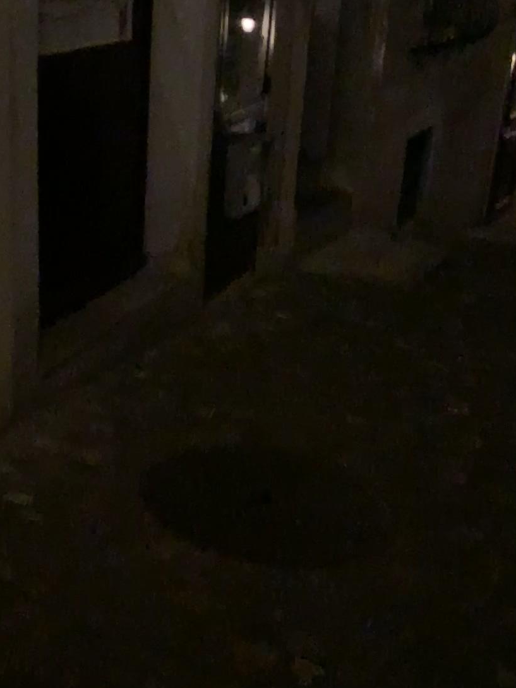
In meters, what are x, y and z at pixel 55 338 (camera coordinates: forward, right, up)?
(3.46, -0.70, 0.02)

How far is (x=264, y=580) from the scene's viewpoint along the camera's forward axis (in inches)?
94.1

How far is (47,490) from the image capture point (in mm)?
2657

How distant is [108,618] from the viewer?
7.06ft

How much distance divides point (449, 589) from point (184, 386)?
136cm

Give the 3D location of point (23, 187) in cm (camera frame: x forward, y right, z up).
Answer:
(283, -67, 44)

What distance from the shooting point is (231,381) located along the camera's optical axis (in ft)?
11.9

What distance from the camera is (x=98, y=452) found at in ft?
9.57

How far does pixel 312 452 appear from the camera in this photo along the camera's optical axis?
10.4ft

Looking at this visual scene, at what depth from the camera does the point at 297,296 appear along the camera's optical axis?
4845 millimetres

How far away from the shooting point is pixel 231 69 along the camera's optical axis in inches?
170

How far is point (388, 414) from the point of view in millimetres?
3544

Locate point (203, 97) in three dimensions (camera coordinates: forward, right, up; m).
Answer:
(3.84, -0.21, 0.95)
